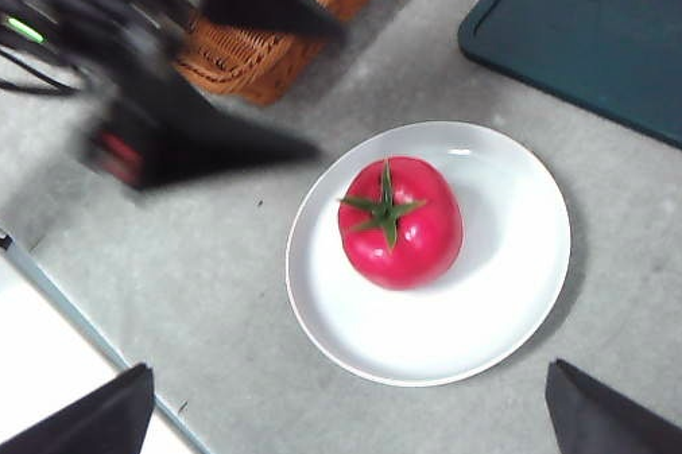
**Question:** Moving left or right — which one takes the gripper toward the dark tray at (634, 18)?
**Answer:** Right.

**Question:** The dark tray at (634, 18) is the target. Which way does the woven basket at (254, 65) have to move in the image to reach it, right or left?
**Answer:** Right.

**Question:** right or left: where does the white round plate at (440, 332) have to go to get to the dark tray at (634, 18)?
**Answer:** Right.

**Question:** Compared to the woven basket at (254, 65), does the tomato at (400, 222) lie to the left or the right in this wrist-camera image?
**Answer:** Right.

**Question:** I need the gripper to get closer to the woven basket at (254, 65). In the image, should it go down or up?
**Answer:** Up.

